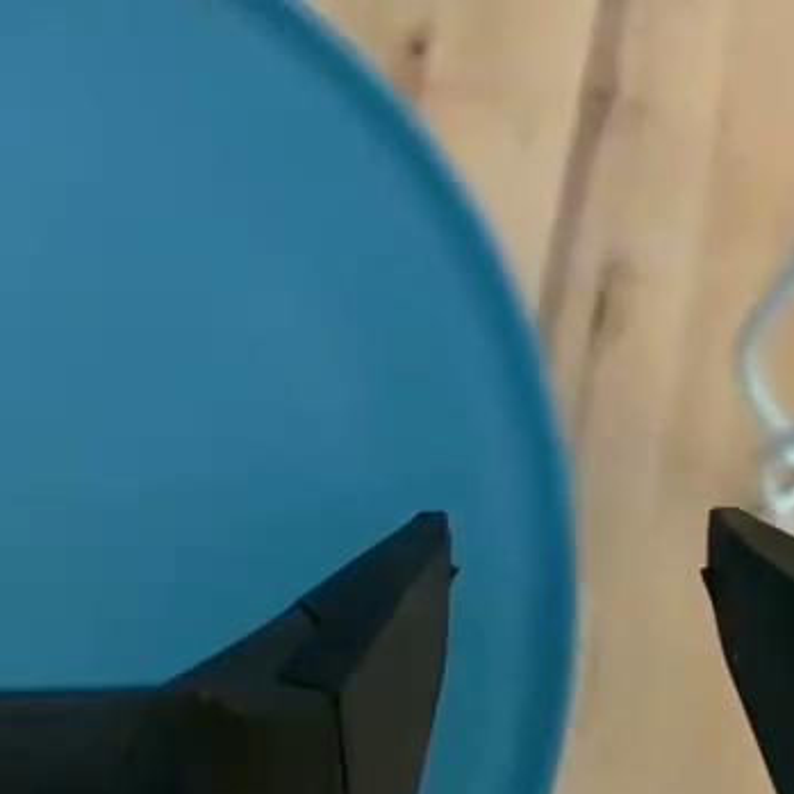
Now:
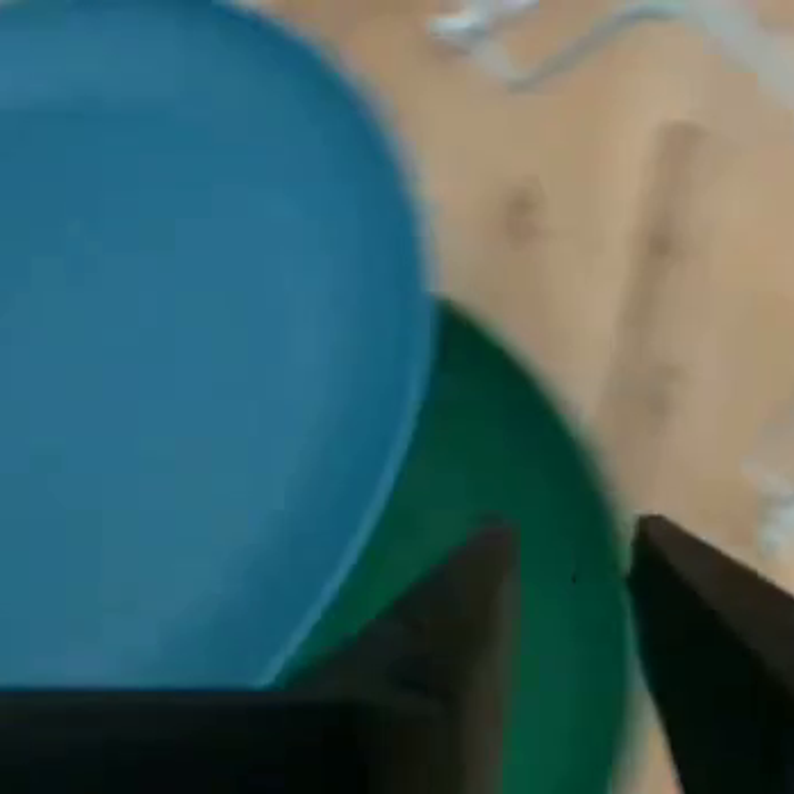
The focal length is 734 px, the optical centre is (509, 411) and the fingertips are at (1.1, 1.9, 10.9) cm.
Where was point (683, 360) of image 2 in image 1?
[634, 255]
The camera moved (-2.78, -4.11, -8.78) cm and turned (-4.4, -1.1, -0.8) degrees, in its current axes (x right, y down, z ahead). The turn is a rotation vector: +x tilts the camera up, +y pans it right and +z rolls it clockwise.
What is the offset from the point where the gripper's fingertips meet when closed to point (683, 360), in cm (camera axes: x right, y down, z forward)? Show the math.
Same point in image 1: (634, 255)
Lens distortion: small
Corrected for the turn = (634, 255) rotated by (4.4, 1.1, 0.8) degrees = (654, 196)
Disparity in y = 196 - 360 = -164 px
Pixels from centre = 196 - 411 = -215 px
Depth = (focal length * move down - pixels from centre * move ahead) / disparity = (734 * (-4.11) - (-215) * (-8.78)) / (-164) = (-3016.74 - 1887.7) / (-164) = -4904.44 / (-164) = 29.9 cm
Right of the camera = (x - centre x) * depth / focal length = (683 - 509) * 29.9 / 734 = 7.1 cm
Down from the camera = (y - centre y) * depth / focal length = (360 - 411) * 29.9 / 734 = -2.1 cm
Offset = (right, down, depth) - fingertips = (7.1, -2.1, 29.9) - (1.1, 1.9, 10.9) = (6.0, -4.0, 19.0) cm
Would closing now pinch that exact spot? no
